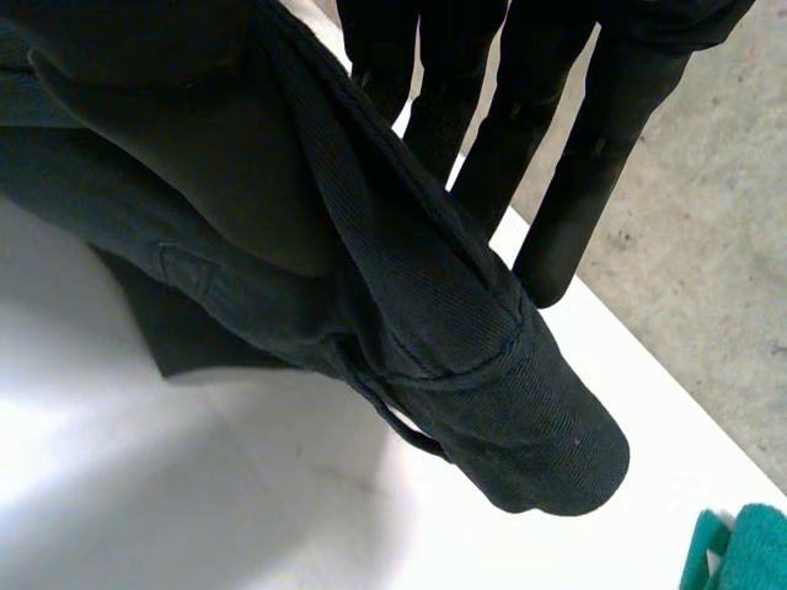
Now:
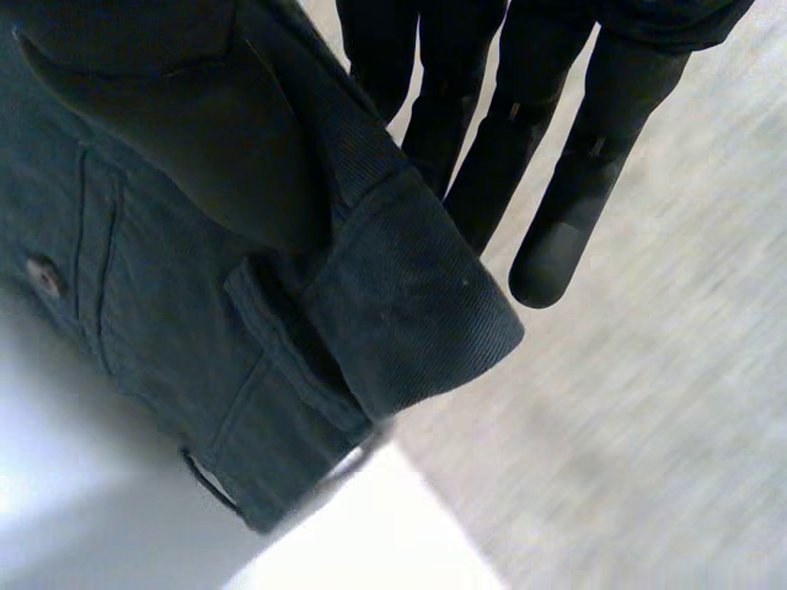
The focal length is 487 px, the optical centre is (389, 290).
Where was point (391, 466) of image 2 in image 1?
[605, 319]
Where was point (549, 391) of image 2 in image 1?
[771, 244]
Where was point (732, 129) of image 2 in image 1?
out of view
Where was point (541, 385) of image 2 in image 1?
[763, 239]
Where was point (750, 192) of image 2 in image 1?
out of view
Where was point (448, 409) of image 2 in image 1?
[658, 268]
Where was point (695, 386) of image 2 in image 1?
out of view
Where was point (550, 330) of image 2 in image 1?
[776, 183]
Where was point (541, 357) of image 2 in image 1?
[764, 211]
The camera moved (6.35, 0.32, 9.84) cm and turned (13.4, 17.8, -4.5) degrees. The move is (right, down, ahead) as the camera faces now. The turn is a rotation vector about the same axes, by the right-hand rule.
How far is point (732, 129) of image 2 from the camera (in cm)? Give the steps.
In image 1: out of view, so can't triangulate
Estimated depth ≈ 48.2 cm
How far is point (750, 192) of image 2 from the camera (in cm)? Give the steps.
In image 1: out of view, so can't triangulate
Estimated depth ≈ 47.5 cm
